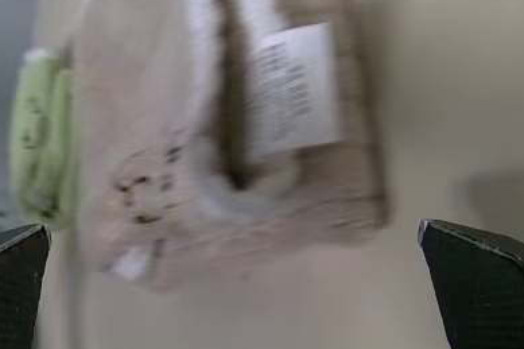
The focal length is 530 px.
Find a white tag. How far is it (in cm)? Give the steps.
Position in the image: (295, 89)
Opposite edges: (285, 30), (293, 148)
Span in the image = √((293 - 285)² + (148 - 30)²) = 118 px
Real span ≈ 2.7 cm
Depth = focal length · real span / span in the image = 530 · 2.7 / 118 = 12.1 cm
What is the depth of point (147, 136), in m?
0.190
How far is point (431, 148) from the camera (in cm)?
11.7
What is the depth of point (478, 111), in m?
0.108
